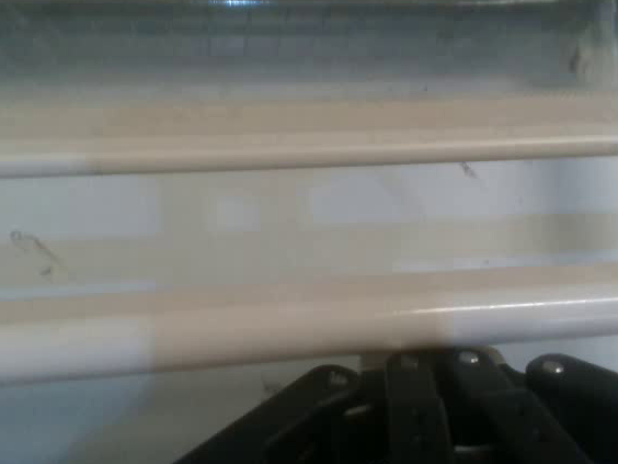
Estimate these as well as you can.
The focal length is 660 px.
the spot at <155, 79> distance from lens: 37.7 cm
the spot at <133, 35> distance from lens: 37.6 cm
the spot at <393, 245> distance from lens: 33.5 cm
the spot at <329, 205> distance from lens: 34.0 cm
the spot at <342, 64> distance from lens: 38.4 cm
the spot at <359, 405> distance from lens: 13.1 cm
